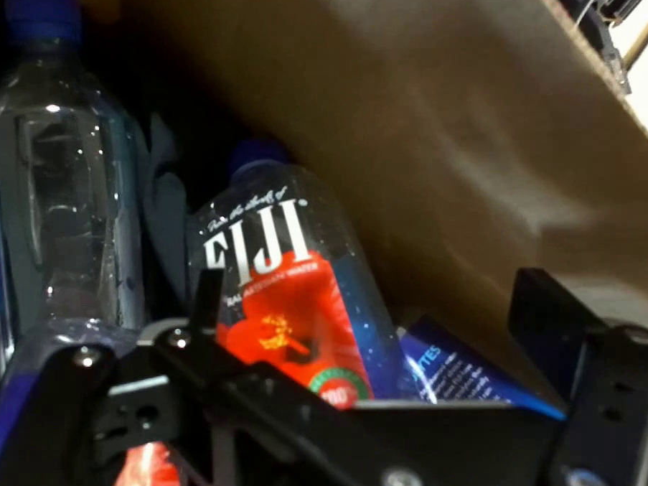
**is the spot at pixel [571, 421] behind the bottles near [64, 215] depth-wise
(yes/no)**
no

